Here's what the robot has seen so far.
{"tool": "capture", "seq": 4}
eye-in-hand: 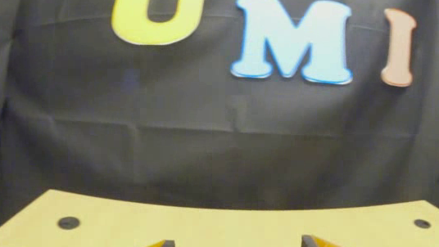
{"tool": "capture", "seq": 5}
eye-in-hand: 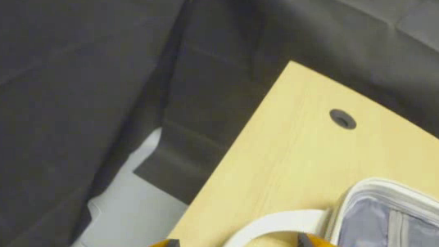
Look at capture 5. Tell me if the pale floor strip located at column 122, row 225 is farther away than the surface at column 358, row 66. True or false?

true

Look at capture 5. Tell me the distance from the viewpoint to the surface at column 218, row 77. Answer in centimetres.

102.4 centimeters

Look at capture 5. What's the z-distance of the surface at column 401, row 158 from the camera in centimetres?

48.6 centimeters

